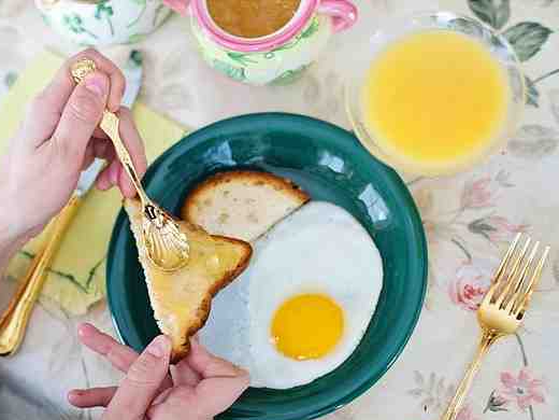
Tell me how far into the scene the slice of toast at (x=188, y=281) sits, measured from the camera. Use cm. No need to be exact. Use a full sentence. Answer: The range from the camera to the slice of toast at (x=188, y=281) is 82 cm.
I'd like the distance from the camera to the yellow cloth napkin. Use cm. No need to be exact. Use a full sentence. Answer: The yellow cloth napkin appears at a camera distance of 88 cm.
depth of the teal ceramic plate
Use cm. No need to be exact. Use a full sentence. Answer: The camera is separated from the teal ceramic plate by 87 cm.
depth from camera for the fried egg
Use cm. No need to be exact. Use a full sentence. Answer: The distance between the lens and the fried egg is 84 cm.
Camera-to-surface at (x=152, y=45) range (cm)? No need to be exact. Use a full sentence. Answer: The surface at (x=152, y=45) lies at roughly 91 cm from the camera.
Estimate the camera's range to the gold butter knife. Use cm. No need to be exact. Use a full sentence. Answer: The distance from the camera to the gold butter knife is 87 cm.
